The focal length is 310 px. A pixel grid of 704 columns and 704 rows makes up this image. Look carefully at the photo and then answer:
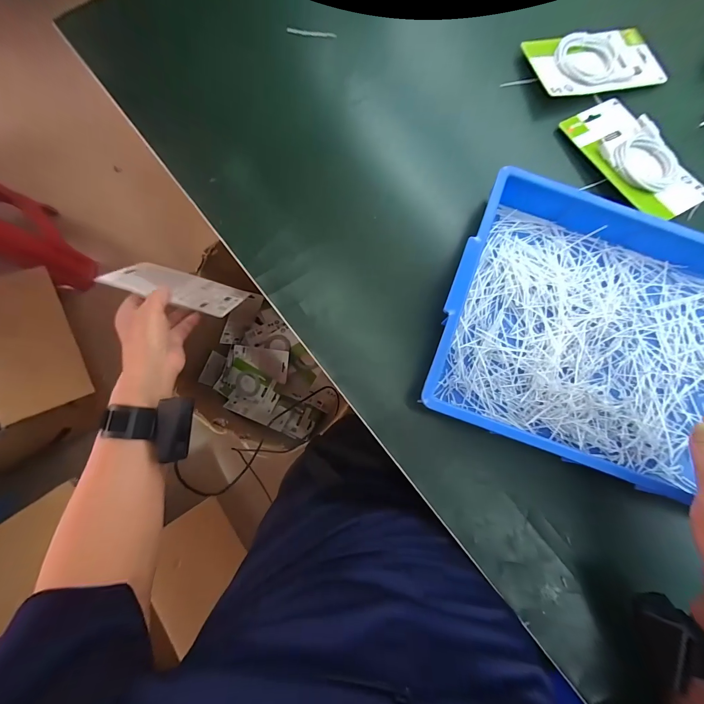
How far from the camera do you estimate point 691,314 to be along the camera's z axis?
0.36m

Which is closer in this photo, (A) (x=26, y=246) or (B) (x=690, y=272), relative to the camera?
(B) (x=690, y=272)

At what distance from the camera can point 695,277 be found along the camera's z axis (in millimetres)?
366

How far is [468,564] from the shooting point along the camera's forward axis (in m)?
0.32

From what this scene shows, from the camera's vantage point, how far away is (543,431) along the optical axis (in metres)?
0.34

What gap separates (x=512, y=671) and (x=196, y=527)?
0.81 m

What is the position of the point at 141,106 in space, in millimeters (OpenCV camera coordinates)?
(-326, -381, 489)

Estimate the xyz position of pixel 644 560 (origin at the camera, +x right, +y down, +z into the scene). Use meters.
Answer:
(0.335, 0.239, 0.361)

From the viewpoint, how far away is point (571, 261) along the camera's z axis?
0.37m

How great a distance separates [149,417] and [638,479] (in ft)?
1.66

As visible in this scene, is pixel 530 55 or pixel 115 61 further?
pixel 115 61

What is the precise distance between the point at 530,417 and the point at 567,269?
0.18 m

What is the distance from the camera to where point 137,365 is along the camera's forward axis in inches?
13.87

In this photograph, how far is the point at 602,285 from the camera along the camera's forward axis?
0.36 meters

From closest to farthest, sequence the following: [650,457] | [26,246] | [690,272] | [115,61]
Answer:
[650,457]
[690,272]
[115,61]
[26,246]

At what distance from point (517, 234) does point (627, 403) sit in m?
0.22

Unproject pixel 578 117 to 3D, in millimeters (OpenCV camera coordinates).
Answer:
(288, -298, 400)

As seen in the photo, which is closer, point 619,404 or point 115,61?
point 619,404

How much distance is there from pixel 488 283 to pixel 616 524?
0.34 meters

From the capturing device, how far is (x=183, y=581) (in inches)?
28.97

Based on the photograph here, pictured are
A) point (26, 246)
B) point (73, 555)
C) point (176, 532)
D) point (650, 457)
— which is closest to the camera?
point (73, 555)

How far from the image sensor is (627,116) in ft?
1.30

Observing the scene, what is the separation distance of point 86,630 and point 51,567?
116mm
